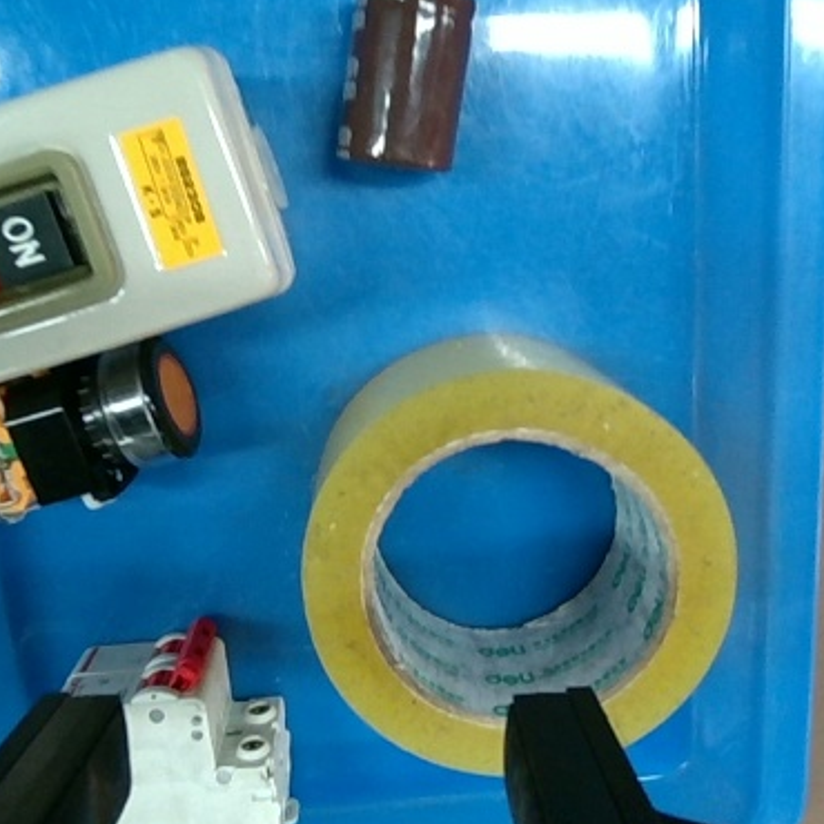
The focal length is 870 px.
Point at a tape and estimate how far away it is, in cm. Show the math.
Position in the image: (433, 680)
Edges: (387, 737), (627, 397)
Size in the image = √((627 − 387)² + (737 − 397)²) = 416 px
Physical size ≈ 10.8 cm
Depth = focal length × physical size ÷ size in the image = 870 × 10.8 ÷ 416 = 22.6 cm
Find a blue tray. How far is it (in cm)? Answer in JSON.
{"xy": [629, 212], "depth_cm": 23.9}
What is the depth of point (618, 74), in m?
0.229
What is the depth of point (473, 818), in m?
0.280
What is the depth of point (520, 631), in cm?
27.1
